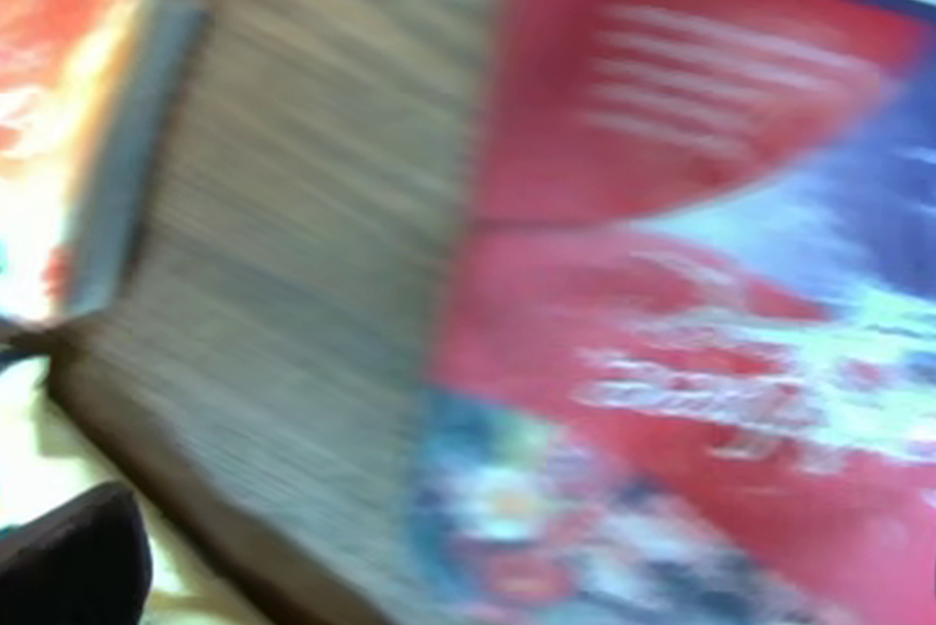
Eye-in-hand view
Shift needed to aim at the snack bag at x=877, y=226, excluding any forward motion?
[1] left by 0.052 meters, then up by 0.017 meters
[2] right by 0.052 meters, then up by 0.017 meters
[2] right by 0.052 meters, then up by 0.017 meters
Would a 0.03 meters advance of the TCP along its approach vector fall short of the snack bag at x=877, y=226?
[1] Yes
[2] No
[1] Yes
